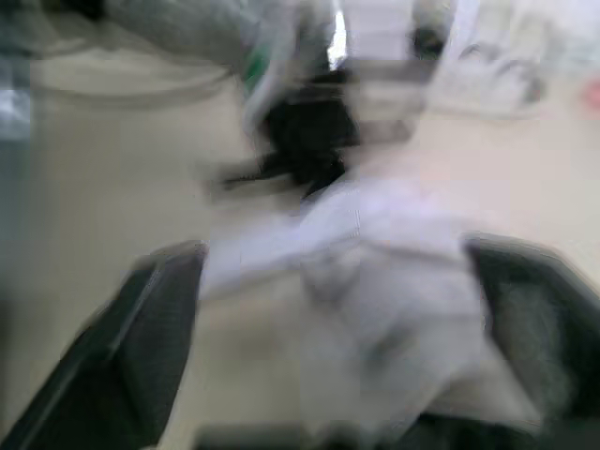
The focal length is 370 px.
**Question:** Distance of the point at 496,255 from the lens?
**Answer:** approx. 8.5 centimetres

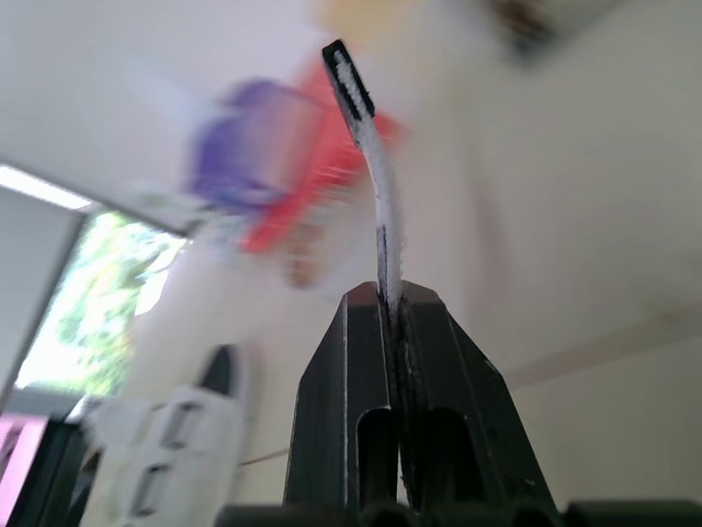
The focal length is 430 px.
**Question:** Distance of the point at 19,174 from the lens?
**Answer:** approx. 81.6 centimetres

